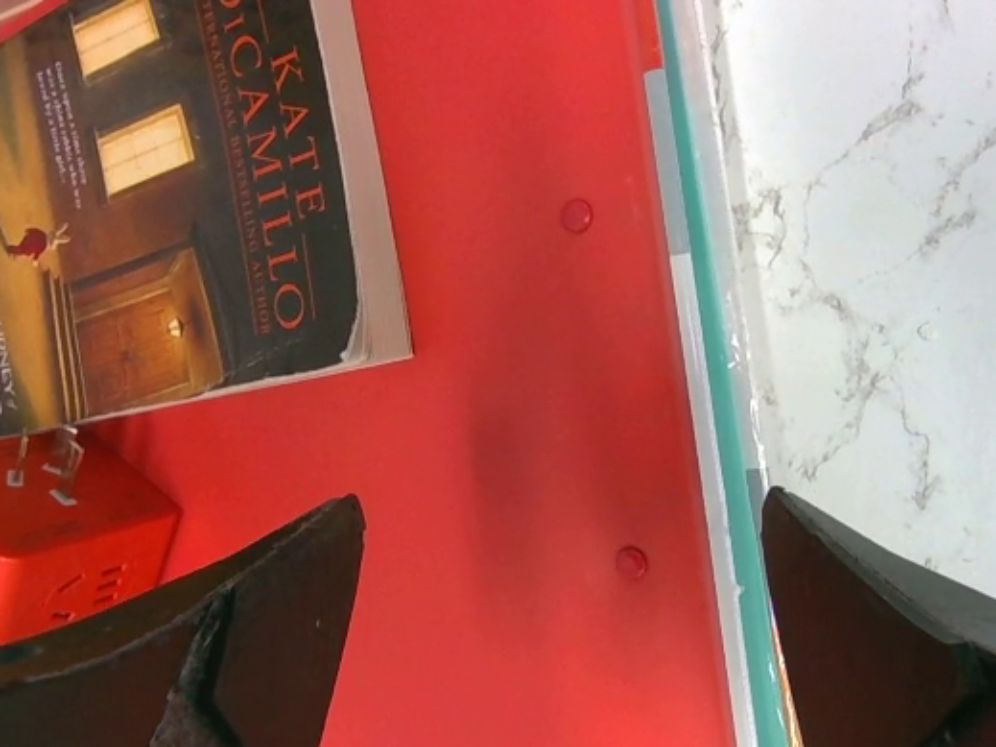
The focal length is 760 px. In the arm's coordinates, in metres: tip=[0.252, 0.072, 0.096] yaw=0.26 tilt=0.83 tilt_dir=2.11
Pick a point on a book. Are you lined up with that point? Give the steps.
Book: at (166, 223)
Spot straight below the gripper: (609, 478)
Gap right in the image ≈ -0.136 m
Gap up in the image ≈ 0.070 m
Image right, in the arm's axes = (cos(yaw), sin(yaw)) = (cos(0.26), sin(0.26)) = (0.966, 0.257)
Image up, in the arm's axes = (-sin(yaw), cos(yaw)) = (-0.257, 0.966)
Move = gap right × image right + gap up × image up = -0.136 × (0.966, 0.257) + 0.070 × (-0.257, 0.966) = (-0.149, 0.033) m
Target = tip + move = (0.252, 0.072) + (-0.149, 0.033) = (0.103, 0.105) m
Distance to move = √((-0.149)² + 0.033²) = 0.153 m
Lined up (within 0.02 m)? 0.153 ≥ 0.02, so no
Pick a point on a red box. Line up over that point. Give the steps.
Red box: at (33, 563)
Spot straight below the gripper: (609, 478)
Gap right in the image ≈ -0.170 m
Gap up in the image ≈ -0.030 m
Image right, in the arm's axes = (cos(yaw), sin(yaw)) = (cos(0.26), sin(0.26)) = (0.966, 0.257)
Image up, in the arm's axes = (-sin(yaw), cos(yaw)) = (-0.257, 0.966)
Move = gap right × image right + gap up × image up = -0.170 × (0.966, 0.257) + (-0.030) × (-0.257, 0.966) = (-0.157, -0.073) m
Target = tip + move = (0.252, 0.072) + (-0.157, -0.073) = (0.095, -0.001) m
Distance to move = √((-0.157)² + (-0.073)²) = 0.173 m
Already lined up (within 0.02 m)? 0.173 ≥ 0.02, so no
